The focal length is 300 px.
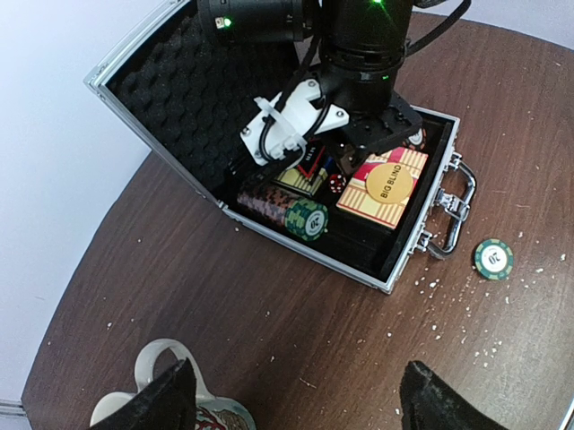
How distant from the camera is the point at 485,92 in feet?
1.057

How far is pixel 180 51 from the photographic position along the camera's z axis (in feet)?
0.690

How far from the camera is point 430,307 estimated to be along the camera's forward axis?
0.251 metres

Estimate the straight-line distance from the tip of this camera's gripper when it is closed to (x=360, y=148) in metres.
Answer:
0.156

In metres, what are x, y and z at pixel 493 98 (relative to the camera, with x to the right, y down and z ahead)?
(0.260, -0.164, 0.313)

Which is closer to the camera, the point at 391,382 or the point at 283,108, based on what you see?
the point at 283,108

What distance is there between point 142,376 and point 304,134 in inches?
8.27

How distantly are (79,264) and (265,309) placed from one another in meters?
0.407

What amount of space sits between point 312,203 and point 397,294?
0.393 feet

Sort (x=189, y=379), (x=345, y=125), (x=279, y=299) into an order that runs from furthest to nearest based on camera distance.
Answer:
1. (x=279, y=299)
2. (x=345, y=125)
3. (x=189, y=379)

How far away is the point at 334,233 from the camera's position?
0.312m

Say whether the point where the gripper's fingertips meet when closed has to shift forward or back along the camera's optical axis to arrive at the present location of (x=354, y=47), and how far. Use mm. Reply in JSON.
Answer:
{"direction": "forward", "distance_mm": 64}

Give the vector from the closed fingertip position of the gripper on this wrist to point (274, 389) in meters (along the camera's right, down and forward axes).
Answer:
(-0.021, 0.110, 0.174)

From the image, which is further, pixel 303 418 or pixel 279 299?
pixel 279 299

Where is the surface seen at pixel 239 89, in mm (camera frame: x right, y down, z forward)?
(-59, -143, 296)

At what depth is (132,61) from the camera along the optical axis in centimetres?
17.0

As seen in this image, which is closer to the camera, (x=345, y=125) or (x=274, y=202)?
(x=345, y=125)

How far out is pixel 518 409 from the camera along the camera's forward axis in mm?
179

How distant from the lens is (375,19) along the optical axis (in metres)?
0.137

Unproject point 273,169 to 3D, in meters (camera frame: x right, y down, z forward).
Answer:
(-0.016, -0.041, 0.223)

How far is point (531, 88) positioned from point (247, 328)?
0.479m

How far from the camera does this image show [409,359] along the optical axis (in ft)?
0.781

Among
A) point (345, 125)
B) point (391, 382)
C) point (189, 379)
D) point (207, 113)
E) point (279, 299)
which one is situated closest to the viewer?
point (189, 379)

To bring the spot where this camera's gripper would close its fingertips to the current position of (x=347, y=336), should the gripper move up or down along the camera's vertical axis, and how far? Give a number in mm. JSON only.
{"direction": "down", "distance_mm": 52}

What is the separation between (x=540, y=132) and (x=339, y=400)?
37.8cm

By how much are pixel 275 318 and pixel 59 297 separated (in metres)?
0.474

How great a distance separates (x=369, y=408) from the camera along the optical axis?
23.0 centimetres
